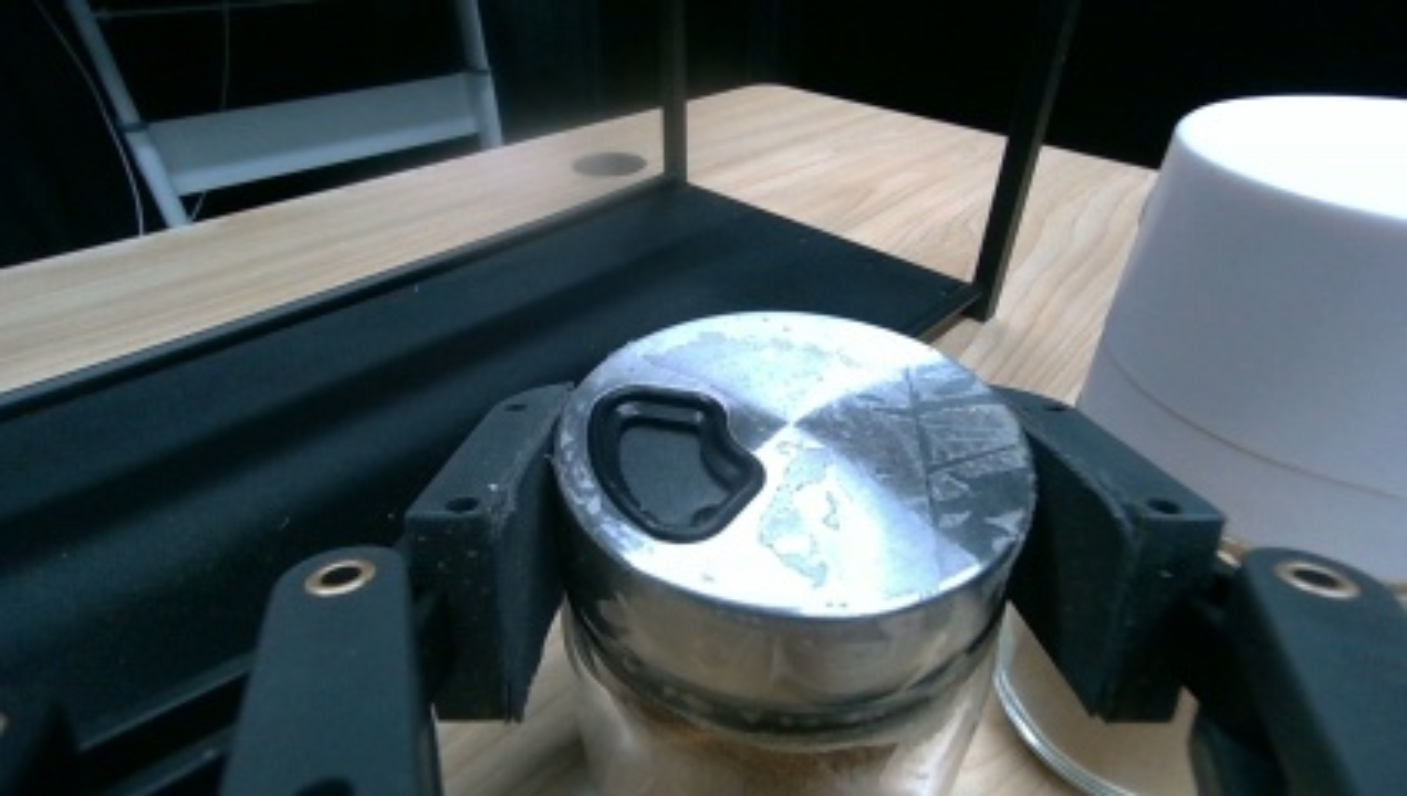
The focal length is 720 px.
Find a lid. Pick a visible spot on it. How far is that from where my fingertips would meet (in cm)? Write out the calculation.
Where the fingertips would meet: pixel (768, 440), depth ≈ 11.2 cm
Lid: pixel (798, 482), depth ≈ 7.3 cm
Ahead = object depth − fingertip depth = 7.3 − 11.2 = -3.9 cm
Right of the fingertips ≈ -0.1 cm
Down from the fingertips ≈ 0.2 cm
Total distance = √(ahead² + right² + down²) = √((-3.9)² + (-0.1)² + 0.2²) = 3.9 cm
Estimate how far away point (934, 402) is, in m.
0.08
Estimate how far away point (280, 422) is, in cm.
20.6
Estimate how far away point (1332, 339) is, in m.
0.07
